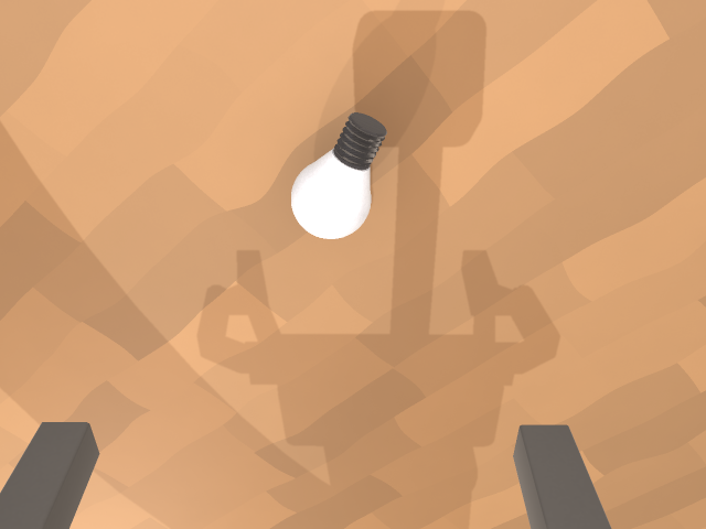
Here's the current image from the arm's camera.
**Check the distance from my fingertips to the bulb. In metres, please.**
Approx. 0.148 meters

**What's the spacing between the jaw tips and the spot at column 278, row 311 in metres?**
Approx. 0.208 meters

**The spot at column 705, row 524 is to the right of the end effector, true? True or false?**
True

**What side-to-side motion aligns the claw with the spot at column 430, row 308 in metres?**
0.049 meters to the right

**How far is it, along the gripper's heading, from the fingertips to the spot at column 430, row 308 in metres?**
Approx. 0.176 meters

